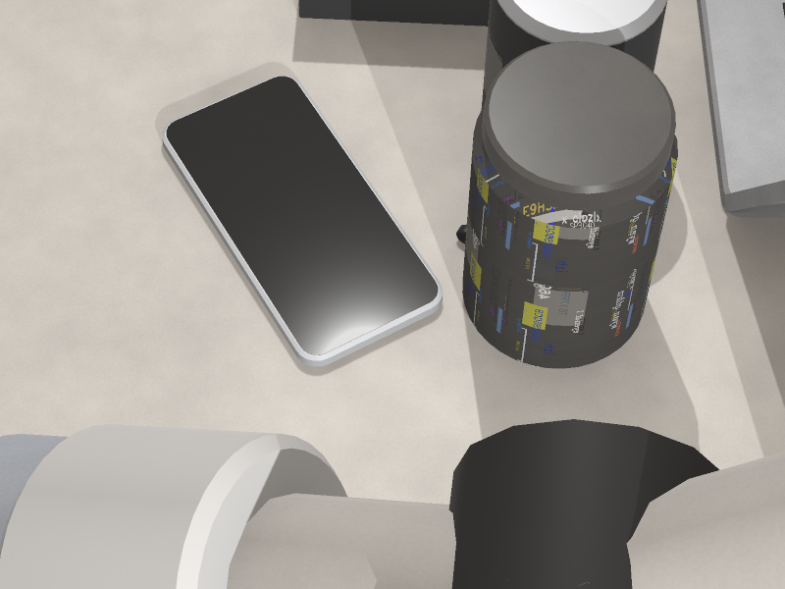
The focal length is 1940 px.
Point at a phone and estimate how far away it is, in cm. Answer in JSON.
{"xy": [301, 220], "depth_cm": 86.0}
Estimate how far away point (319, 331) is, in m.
0.83
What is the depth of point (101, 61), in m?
0.92
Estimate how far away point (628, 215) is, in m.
0.74
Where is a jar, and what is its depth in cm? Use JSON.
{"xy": [567, 202], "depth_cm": 72.7}
